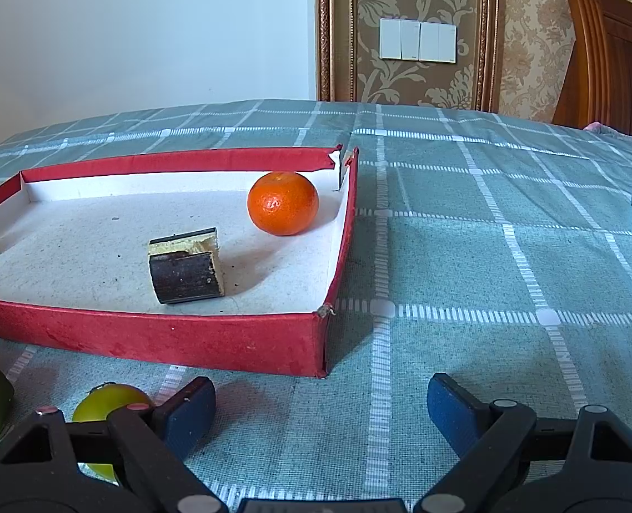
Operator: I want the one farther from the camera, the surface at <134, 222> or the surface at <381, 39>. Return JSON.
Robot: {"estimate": "surface at <381, 39>"}
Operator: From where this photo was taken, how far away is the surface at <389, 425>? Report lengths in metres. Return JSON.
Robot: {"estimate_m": 0.147}
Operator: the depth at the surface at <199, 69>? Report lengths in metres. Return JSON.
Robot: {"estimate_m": 0.829}
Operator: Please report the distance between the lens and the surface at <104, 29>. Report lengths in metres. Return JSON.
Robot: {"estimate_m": 0.739}
